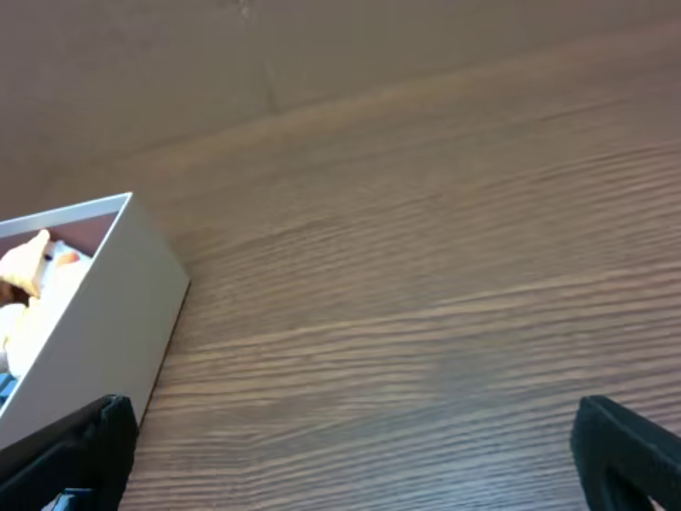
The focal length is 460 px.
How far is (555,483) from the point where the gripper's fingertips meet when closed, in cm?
16.9

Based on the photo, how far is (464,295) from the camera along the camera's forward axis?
0.31m

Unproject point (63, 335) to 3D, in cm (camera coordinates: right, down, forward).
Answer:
(-14.6, 4.2, 24.4)

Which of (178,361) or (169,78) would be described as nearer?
(178,361)

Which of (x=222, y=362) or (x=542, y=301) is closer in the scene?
(x=542, y=301)

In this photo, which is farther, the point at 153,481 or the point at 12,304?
the point at 12,304

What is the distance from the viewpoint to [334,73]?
577 millimetres

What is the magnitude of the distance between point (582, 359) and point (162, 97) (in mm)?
565

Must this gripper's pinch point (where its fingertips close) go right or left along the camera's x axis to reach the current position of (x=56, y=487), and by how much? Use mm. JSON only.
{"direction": "left", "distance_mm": 46}

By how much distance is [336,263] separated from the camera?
14.28 inches

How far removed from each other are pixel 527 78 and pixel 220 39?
0.36 metres

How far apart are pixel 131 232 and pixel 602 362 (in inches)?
12.11

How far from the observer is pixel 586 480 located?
8.9 cm

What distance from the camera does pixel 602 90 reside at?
1.480ft

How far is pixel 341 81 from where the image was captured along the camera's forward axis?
58.3cm

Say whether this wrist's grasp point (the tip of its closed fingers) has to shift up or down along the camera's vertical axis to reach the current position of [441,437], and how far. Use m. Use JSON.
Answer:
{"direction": "down", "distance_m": 0.061}

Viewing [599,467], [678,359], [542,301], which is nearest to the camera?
[599,467]

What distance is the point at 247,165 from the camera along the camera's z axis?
1.711ft

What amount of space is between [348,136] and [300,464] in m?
0.36

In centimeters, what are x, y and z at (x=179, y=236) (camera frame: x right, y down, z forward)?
(-15.6, -1.9, 44.9)

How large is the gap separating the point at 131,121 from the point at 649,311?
61.7cm

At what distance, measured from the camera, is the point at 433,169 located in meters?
0.42

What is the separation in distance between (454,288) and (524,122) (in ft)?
0.73

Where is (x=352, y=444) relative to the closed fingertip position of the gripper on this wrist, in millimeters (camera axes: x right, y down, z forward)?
(5, 69, 156)

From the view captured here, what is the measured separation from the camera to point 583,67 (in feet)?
1.61

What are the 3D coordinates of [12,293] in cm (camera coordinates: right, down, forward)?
(-23.5, 2.7, 33.0)

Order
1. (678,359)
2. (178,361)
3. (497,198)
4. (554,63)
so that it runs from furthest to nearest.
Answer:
(554,63) → (497,198) → (178,361) → (678,359)
